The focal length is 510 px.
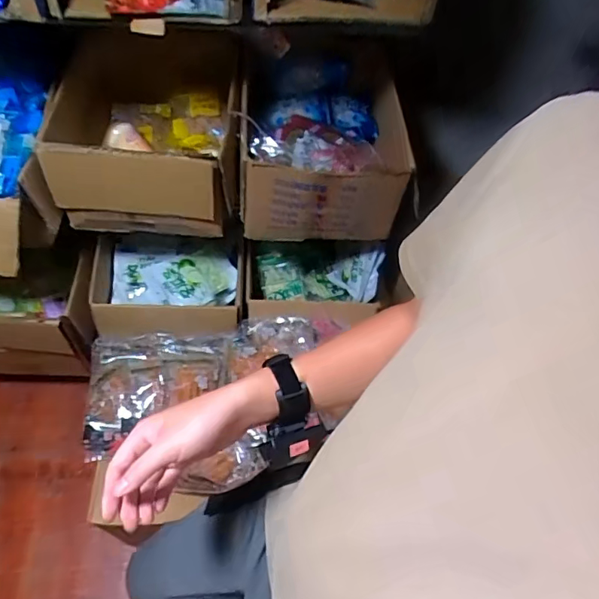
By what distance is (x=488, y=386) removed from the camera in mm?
286

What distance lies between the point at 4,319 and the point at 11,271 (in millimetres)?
254

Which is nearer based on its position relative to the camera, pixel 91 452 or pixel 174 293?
pixel 91 452

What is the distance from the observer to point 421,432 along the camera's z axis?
1.088 ft

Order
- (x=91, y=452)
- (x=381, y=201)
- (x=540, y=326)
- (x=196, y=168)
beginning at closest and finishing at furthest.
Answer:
(x=540, y=326) → (x=196, y=168) → (x=381, y=201) → (x=91, y=452)

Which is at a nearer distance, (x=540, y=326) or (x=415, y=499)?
(x=540, y=326)

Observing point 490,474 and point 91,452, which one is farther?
point 91,452

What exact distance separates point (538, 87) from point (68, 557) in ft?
6.083

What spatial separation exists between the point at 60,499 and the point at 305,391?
4.066ft

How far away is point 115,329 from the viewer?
1256 mm

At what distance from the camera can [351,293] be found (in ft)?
4.564

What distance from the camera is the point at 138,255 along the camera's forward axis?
139.7cm

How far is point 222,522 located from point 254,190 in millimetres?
626

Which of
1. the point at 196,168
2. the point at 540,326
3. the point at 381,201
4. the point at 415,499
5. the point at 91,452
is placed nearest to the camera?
the point at 540,326

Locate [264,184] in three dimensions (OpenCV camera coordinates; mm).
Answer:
(-70, -230, 1017)

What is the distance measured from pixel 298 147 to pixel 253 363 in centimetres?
52.9

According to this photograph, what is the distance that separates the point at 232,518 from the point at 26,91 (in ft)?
3.071

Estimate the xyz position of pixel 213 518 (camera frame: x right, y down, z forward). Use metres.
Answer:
(-0.115, 0.292, 0.678)

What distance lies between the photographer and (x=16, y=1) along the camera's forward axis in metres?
0.730

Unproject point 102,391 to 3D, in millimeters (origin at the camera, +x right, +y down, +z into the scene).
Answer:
(-467, 219, 1205)

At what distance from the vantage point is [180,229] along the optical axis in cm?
109.3

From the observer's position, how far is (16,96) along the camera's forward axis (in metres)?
1.028

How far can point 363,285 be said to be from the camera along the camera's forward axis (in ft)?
4.361
